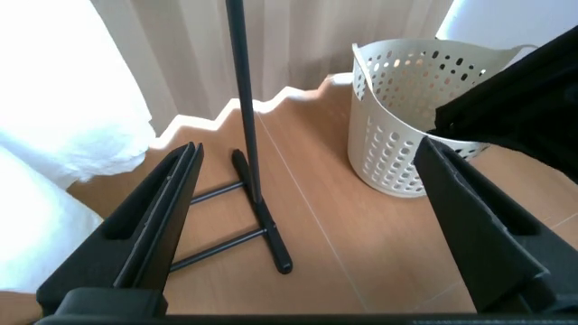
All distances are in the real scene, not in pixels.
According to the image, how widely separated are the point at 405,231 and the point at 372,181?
16.5 centimetres

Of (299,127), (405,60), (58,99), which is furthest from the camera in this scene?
(299,127)

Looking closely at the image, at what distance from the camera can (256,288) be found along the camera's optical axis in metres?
0.727

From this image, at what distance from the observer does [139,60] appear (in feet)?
2.508

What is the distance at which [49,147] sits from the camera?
1.443ft

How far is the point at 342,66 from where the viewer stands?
1102mm

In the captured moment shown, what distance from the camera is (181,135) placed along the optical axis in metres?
0.999

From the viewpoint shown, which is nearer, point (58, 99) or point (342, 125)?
point (58, 99)

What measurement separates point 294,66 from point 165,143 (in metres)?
0.505

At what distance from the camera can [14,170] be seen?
337mm

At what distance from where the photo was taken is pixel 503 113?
23.04 inches

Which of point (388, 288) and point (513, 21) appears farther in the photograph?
point (513, 21)

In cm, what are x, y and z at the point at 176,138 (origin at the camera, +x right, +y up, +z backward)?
(-36.4, 7.7, -99.1)

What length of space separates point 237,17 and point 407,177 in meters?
0.586

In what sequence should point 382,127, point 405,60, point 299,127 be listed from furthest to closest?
point 299,127 > point 405,60 > point 382,127

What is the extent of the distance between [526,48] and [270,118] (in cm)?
73.5

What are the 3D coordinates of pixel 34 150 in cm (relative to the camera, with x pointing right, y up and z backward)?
(-36.4, 1.6, -42.7)

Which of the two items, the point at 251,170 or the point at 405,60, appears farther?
the point at 405,60

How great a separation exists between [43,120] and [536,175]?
1.268 m

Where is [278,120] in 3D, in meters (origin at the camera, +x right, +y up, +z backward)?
(-0.024, 0.146, -1.053)

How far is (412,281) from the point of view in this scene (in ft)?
2.448

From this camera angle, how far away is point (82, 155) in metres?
0.488

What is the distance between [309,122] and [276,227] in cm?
42.3
